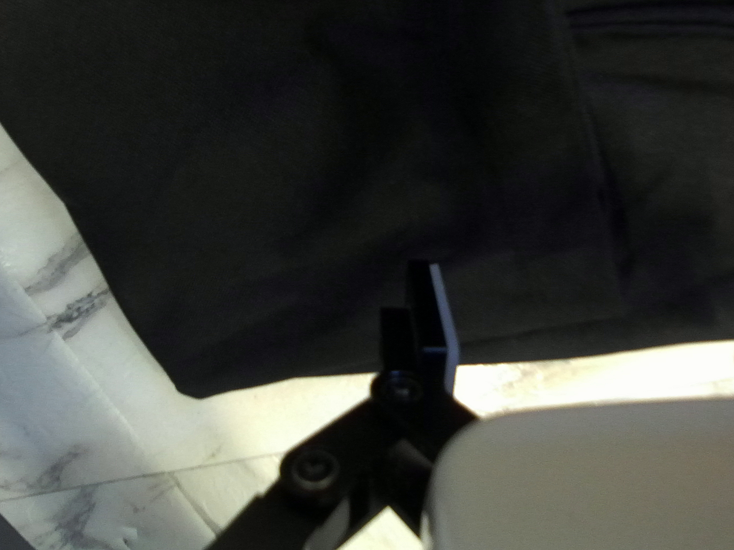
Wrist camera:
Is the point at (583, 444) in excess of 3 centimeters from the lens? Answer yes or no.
yes
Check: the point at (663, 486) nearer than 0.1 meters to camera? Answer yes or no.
yes
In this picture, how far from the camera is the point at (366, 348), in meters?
Approximately 0.205 meters.
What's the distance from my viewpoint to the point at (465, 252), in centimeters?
I'd say 17.9 centimeters.
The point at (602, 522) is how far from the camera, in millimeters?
62 millimeters or so.
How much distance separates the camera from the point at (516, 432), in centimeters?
It's about 7.4 centimeters away.
